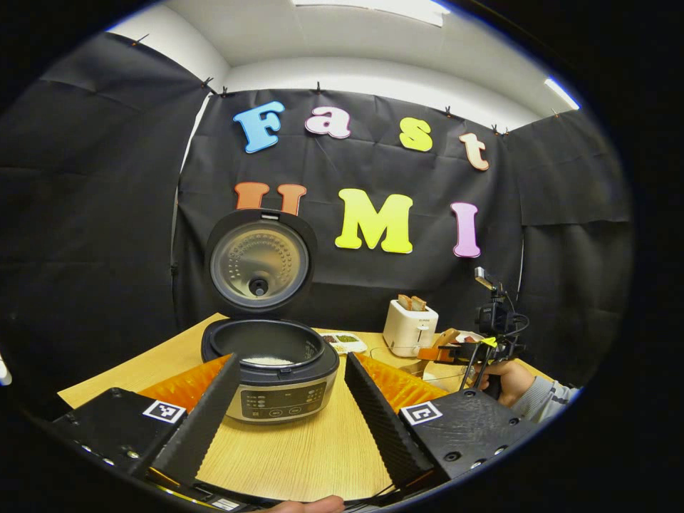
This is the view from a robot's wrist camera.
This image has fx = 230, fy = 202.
[INFO] the black-and-steel rice cooker at 271,367 depth value: 10 inches
[INFO] the spot at pixel 293,231 depth: 16 inches
[INFO] the white toaster at 410,328 range from camera: 23 inches
[INFO] the black-and-steel rice cooker at 271,367 ↔ the spot at pixel 477,265 distance: 39 inches
[INFO] camera-to-spot at pixel 211,237 distance: 13 inches
[INFO] farther one between the spot at pixel 315,150 and the spot at pixel 135,277: The spot at pixel 315,150
